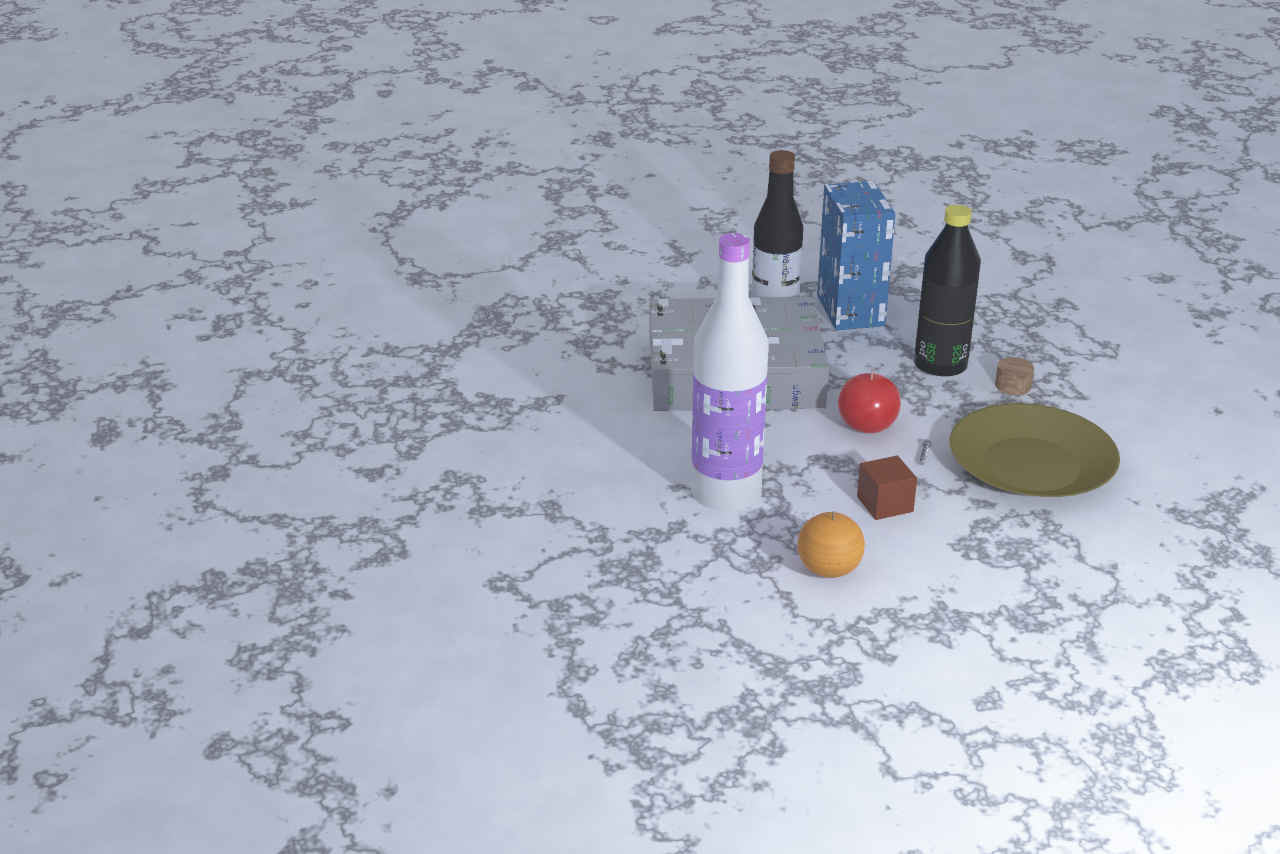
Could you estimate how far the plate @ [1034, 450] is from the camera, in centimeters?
181 cm
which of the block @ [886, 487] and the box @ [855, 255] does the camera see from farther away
the box
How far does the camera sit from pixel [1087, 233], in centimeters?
226 cm
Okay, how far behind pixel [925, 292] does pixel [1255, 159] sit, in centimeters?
56 cm
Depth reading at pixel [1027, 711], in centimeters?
146 cm
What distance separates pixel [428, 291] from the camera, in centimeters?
213 cm
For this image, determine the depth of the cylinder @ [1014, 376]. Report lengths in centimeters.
190 cm
